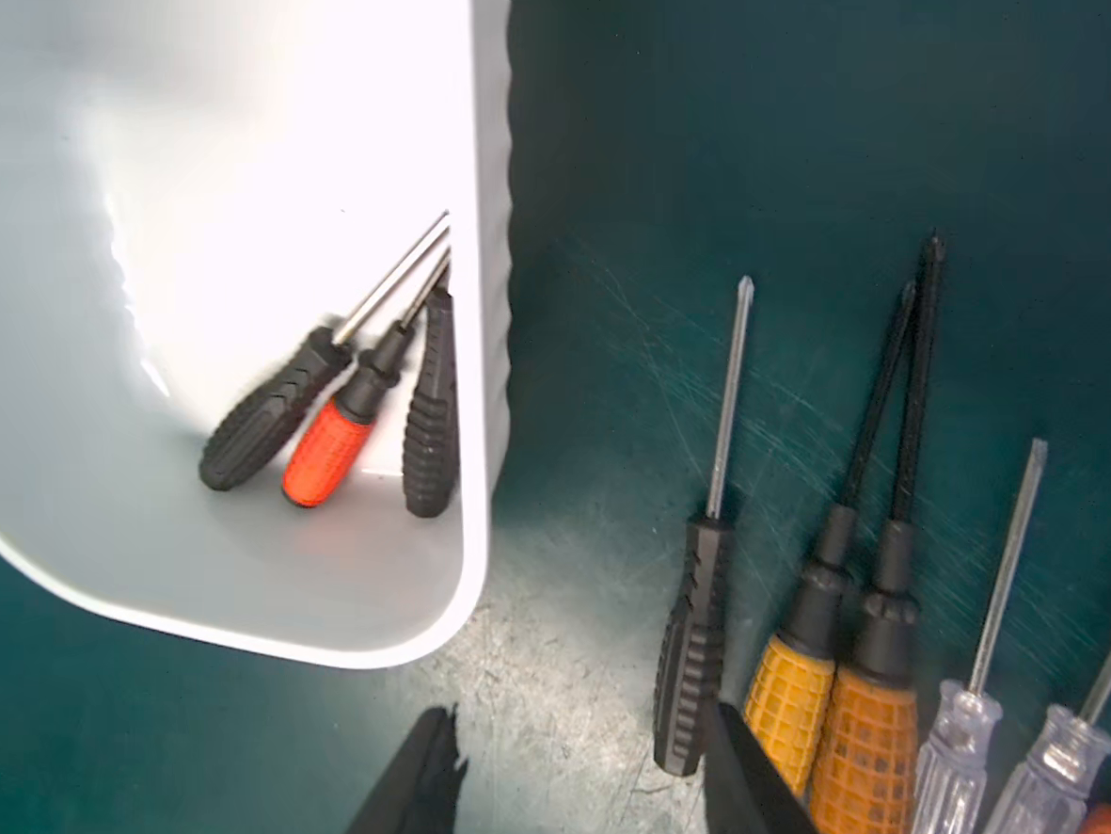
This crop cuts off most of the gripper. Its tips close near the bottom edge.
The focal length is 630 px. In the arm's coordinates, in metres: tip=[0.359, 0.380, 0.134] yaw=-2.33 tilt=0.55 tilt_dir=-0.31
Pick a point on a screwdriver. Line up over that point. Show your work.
Screwdriver: at (688, 679)
Where the gripper would land: (671, 589)
Gap right in the picture ≈ 0.007 m
Gap up in the picture ≈ -0.021 m
Picture right, in the arm's axes = (cos(yaw), sin(yaw)) = (cos(-2.33), sin(-2.33)) = (-0.688, -0.725)
Picture up, in the arm's axes = (-sin(yaw), cos(yaw)) = (0.725, -0.688)
Move = gap right × picture right + gap up × picture up = 0.007 × (-0.688, -0.725) + (-0.021) × (0.725, -0.688) = (-0.020, 0.009) m
Target = tip + move = (0.359, 0.380) + (-0.020, 0.009) = (0.339, 0.389) m
Length of the move = √((-0.020)² + 0.009²) = 0.022 m
Lined up already (within 0.02 m)? 0.022 ≥ 0.02, so no
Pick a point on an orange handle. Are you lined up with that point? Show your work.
Orange handle: at (330, 447)
Where the gripper would land: (671, 589)
Gap right in the picture ≈ -0.106 m
Gap up in the picture ≈ 0.042 m
Picture right, in the arm's axes = (cos(yaw), sin(yaw)) = (cos(-2.33), sin(-2.33)) = (-0.688, -0.725)
Picture up, in the arm's axes = (-sin(yaw), cos(yaw)) = (0.725, -0.688)
Move = gap right × picture right + gap up × picture up = -0.106 × (-0.688, -0.725) + 0.042 × (0.725, -0.688) = (0.103, 0.048) m
Target = tip + move = (0.359, 0.380) + (0.103, 0.048) = (0.462, 0.428) m
Length of the move = √(0.103² + 0.048²) = 0.114 m
Lined up (within 0.02 m)? 0.114 ≥ 0.02, so no
